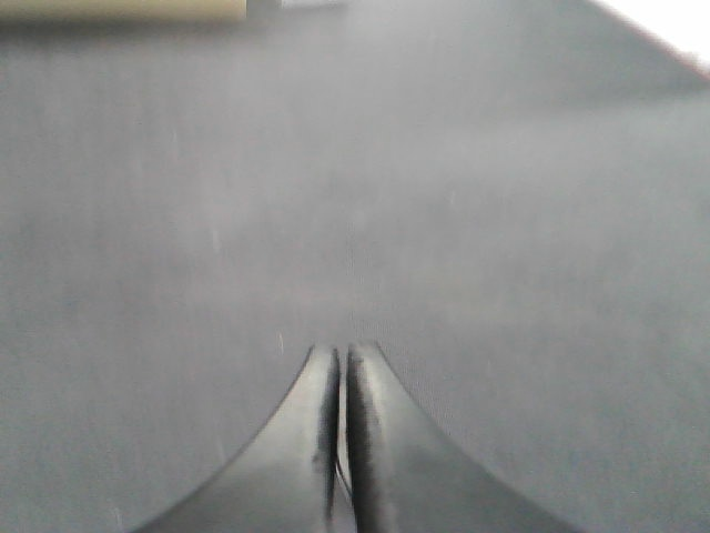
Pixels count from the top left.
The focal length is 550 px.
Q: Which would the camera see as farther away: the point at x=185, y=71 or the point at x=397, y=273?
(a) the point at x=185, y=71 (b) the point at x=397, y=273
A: (a)
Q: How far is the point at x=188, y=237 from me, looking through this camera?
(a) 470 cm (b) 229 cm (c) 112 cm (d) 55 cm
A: (d)
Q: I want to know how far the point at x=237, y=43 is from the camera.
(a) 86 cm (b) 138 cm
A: (a)
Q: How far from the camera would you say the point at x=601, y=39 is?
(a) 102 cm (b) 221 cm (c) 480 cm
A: (a)
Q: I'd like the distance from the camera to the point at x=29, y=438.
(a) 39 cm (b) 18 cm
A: (a)
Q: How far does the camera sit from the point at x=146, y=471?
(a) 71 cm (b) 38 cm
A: (b)
